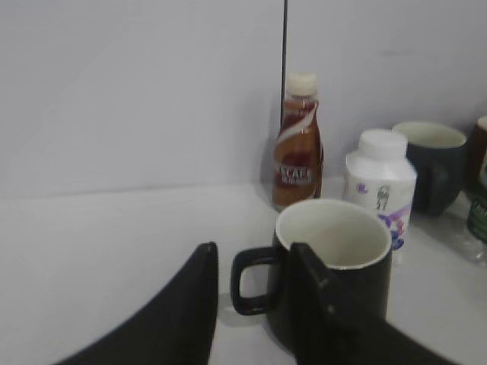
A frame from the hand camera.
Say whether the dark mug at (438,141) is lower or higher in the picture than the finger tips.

higher

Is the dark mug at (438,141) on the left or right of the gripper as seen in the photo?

right

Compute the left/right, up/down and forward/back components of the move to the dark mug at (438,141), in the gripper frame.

right 224 mm, then down 54 mm, then forward 325 mm

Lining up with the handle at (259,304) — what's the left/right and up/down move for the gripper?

right 9 mm, then down 122 mm

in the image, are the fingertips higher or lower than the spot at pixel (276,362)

higher

